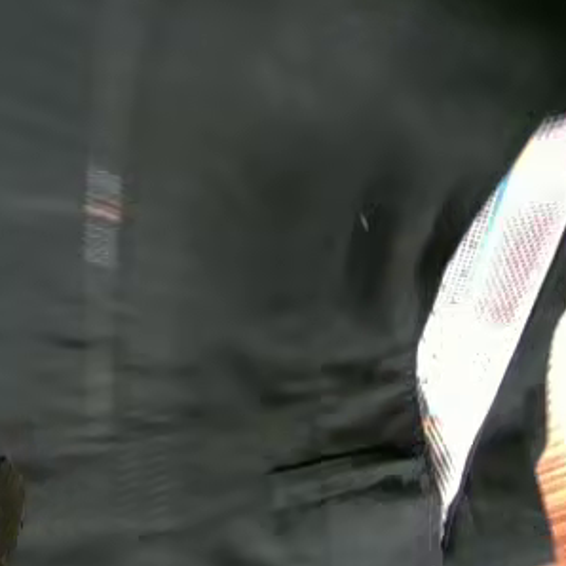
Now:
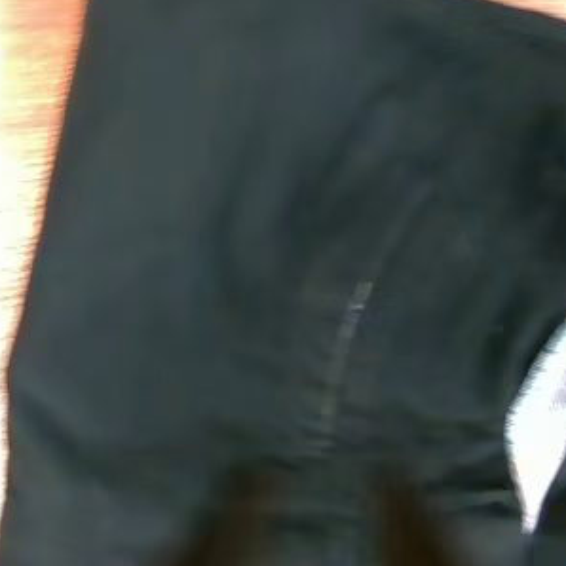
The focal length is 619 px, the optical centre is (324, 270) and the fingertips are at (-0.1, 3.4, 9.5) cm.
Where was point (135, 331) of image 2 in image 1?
out of view
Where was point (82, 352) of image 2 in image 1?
out of view
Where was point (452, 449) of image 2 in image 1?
[322, 406]
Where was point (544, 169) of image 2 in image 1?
out of view
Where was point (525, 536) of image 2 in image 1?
[438, 511]
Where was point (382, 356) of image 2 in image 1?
[175, 283]
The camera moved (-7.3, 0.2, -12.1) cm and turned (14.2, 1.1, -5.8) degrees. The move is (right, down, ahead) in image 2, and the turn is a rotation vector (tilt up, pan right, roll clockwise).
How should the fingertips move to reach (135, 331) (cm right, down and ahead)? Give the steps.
In image 1: out of view, so can't triangulate
Estimated depth ≈ 25.5 cm
Right of the camera = (x − centre x) × depth / focal length = (135 − 324) × 25.5 / 619 = -7.8 cm
Down from the camera = (y − centre y) × depth / focal length = (331 − 270) × 25.5 / 619 = 2.5 cm
From the fingertips = (right, down, depth) − fingertips = (-7.8, 2.5, 25.5) − (-0.1, 3.4, 9.5) = (-7.7, -0.9, 16.0) cm
Between the fingers? no
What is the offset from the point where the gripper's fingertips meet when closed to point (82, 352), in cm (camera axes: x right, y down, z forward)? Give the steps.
In image 1: out of view, so can't triangulate
Estimated depth ≈ 25.3 cm
Right of the camera = (x − centre x) × depth / focal length = (82 − 324) × 25.3 / 619 = -9.9 cm
Down from the camera = (y − centre y) × depth / focal length = (352 − 270) × 25.3 / 619 = 3.4 cm
From the fingertips = (right, down, depth) − fingertips = (-9.9, 3.4, 25.3) − (-0.1, 3.4, 9.5) = (-9.8, 0.0, 15.8) cm
Between the fingers? no
